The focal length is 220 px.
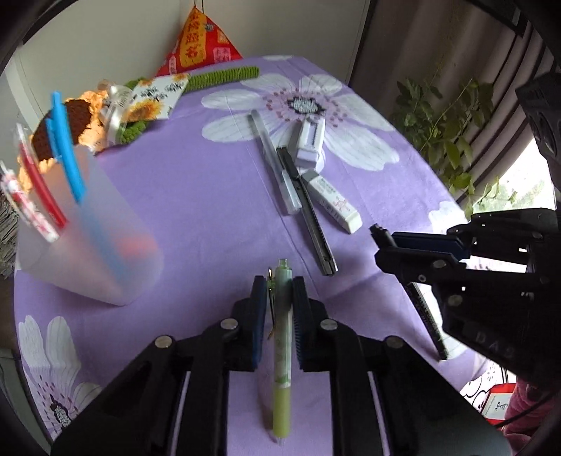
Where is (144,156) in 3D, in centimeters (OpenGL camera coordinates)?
(-15.3, 8.1, -19.4)

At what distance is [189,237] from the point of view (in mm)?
158

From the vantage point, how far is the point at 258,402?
10.8 cm

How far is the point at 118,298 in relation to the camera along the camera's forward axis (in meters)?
0.114

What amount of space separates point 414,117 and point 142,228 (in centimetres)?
54.6

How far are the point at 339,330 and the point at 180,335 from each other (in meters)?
0.110

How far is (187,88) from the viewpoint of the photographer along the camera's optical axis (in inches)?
9.49

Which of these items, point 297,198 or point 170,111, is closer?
point 297,198

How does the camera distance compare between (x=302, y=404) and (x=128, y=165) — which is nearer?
(x=302, y=404)

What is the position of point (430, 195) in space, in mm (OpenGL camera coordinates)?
(167, 38, -199)

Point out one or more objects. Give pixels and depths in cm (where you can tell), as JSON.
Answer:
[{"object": "green pen", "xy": [282, 354], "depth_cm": 10.8}, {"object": "frosted cup", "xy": [83, 241]}, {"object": "black utility knife", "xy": [310, 218], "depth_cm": 16.7}, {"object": "clear pen", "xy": [275, 164]}, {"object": "white eraser", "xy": [331, 201], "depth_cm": 17.0}, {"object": "correction tape", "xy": [310, 139], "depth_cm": 20.0}]

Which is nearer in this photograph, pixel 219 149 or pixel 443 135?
pixel 219 149

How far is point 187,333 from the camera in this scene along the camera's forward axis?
0.125m

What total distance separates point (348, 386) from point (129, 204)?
0.701 ft

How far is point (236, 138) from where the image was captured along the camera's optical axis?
212 mm

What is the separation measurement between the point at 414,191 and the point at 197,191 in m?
0.219

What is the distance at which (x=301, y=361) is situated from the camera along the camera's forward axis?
69 mm

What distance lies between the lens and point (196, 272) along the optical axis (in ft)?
0.479
